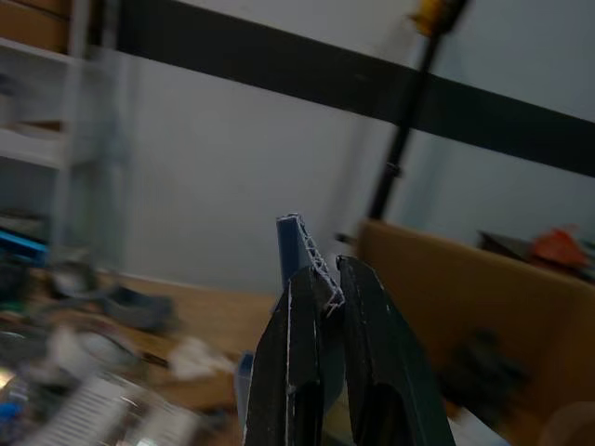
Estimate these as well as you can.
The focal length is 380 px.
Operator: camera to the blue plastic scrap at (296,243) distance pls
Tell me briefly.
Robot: Looks like 0.121 m.
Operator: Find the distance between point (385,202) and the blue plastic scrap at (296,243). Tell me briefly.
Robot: The distance is about 0.879 m.
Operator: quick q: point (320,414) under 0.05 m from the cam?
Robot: No
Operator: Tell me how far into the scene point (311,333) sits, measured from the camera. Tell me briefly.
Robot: Around 0.075 m.
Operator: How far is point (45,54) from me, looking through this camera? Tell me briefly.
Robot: About 0.876 m.
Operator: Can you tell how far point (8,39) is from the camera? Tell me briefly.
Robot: Close to 0.859 m.
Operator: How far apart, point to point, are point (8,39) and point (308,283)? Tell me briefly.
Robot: Close to 1.101 m.
